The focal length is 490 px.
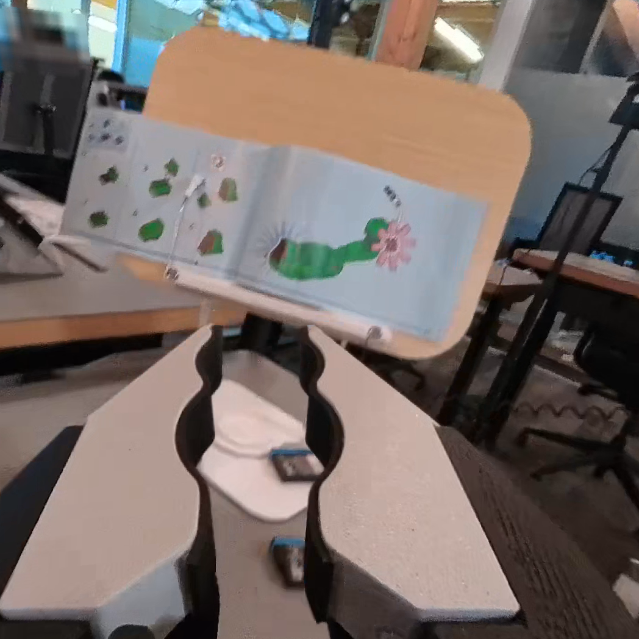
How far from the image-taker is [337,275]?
1.449ft

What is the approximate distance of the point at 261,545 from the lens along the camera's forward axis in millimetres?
375

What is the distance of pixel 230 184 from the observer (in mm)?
459

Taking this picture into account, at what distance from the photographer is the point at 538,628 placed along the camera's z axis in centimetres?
6.1

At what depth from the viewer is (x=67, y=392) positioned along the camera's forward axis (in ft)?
1.655

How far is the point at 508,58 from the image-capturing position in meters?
3.737

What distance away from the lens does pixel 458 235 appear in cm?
45.0

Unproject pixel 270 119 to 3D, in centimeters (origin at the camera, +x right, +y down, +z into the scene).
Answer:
(-4.9, -17.6, 46.1)

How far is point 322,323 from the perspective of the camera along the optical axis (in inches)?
17.03

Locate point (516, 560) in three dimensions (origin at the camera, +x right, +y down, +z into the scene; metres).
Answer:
(0.027, 0.034, 0.070)

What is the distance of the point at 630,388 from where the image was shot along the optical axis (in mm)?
2000
